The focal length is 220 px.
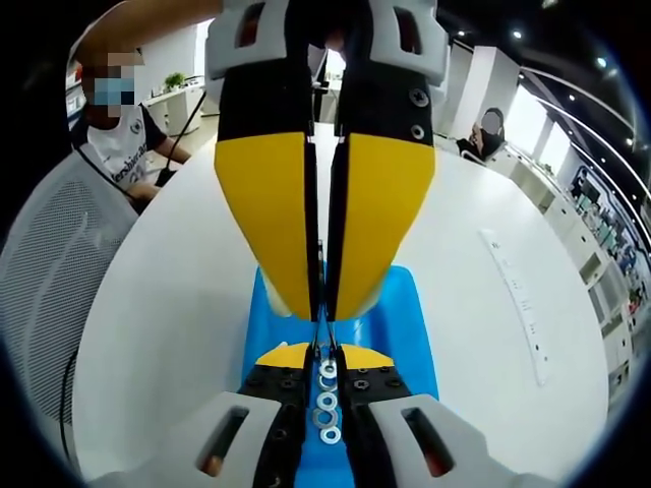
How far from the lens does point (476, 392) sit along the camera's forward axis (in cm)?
14.1

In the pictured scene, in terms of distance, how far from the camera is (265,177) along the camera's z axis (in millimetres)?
43

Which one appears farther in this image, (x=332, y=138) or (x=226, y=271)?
(x=332, y=138)

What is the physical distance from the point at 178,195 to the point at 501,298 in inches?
20.16

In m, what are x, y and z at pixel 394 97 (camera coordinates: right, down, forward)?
(0.016, -0.035, 0.039)

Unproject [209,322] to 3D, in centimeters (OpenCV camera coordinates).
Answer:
(-10.6, 6.6, 16.4)

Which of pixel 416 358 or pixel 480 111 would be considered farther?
pixel 480 111

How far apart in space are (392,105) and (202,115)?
14.447ft

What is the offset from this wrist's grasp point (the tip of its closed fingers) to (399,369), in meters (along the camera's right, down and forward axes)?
(0.054, 0.036, 0.021)

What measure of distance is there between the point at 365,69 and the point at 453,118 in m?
4.730

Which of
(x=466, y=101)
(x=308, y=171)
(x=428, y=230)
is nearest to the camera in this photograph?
(x=308, y=171)

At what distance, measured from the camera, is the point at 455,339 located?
18.4cm

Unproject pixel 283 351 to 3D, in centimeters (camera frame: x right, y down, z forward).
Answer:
(-2.1, 5.0, 9.5)

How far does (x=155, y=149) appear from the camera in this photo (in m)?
0.546

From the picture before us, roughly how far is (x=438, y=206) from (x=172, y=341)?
432mm

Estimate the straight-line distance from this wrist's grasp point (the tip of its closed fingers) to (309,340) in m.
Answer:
0.050

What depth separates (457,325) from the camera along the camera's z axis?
0.641 ft

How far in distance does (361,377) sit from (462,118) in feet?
14.971

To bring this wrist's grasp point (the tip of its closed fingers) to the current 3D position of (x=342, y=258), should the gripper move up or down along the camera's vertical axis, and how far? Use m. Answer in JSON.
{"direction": "up", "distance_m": 0.059}

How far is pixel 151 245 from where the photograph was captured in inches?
8.07

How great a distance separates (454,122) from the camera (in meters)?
3.168

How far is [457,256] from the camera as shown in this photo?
0.882 feet

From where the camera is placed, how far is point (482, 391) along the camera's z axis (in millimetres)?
141

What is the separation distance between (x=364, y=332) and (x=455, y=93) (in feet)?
15.132

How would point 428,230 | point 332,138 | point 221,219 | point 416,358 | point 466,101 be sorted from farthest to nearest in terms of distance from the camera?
point 466,101, point 332,138, point 428,230, point 221,219, point 416,358

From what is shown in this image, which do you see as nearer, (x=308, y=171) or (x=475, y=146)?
(x=308, y=171)

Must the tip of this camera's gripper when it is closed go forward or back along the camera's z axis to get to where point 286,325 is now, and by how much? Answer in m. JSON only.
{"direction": "forward", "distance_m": 0.049}
